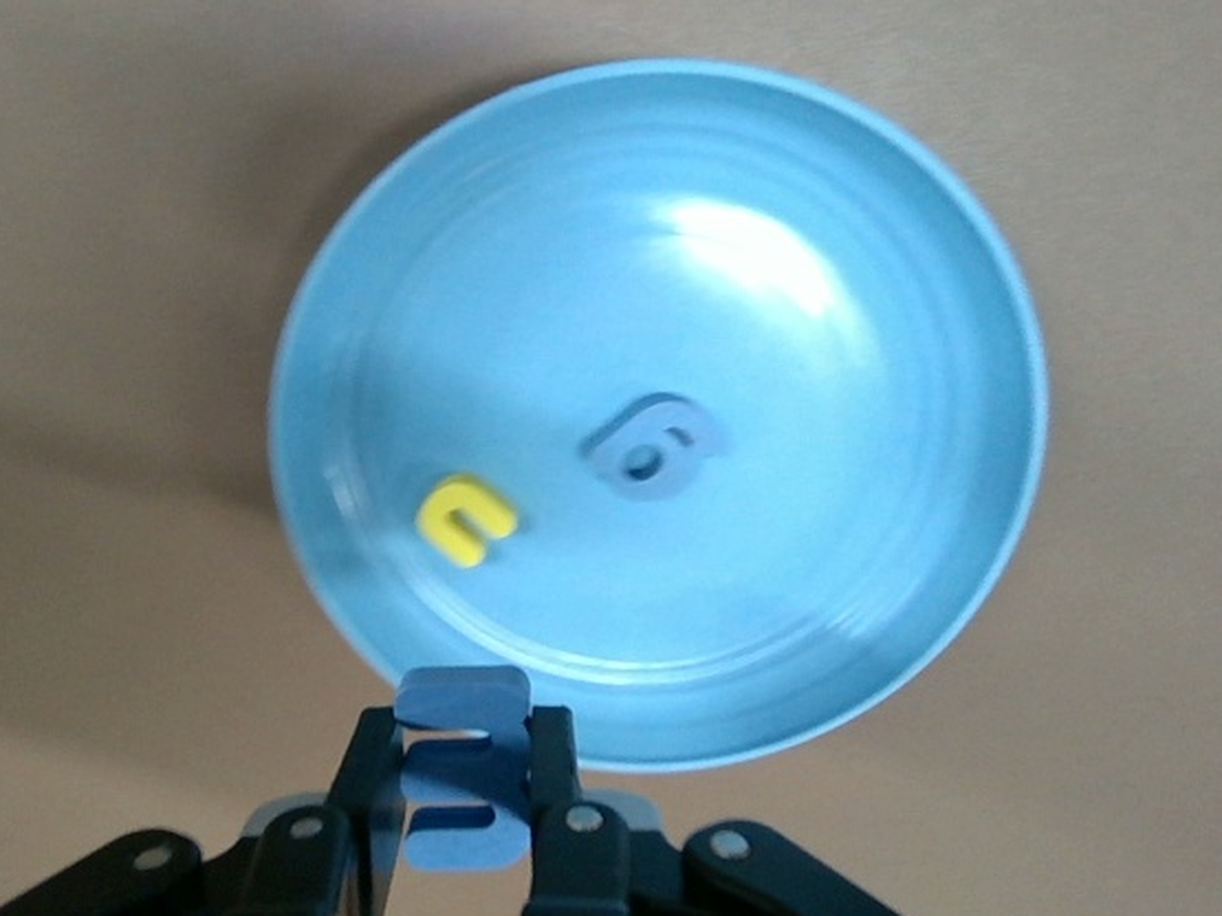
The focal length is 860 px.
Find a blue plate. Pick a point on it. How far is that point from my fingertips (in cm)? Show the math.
Where the fingertips would meet: pixel (465, 749), depth ~ 16.4 cm
Blue plate: pixel (657, 415), depth ~ 23.1 cm
Ahead = object depth - fingertip depth = 23.1 - 16.4 = 6.7 cm
Right of the fingertips ~ 4.7 cm
Down from the fingertips ~ -6.6 cm
Distance = sqrt(ahead**2 + right**2 + down**2) = sqrt(6.7**2 + 4.7**2 + (-6.6)**2) = 10.5 cm
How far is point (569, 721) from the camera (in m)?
0.153
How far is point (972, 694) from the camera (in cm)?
26.9
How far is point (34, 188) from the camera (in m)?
0.228
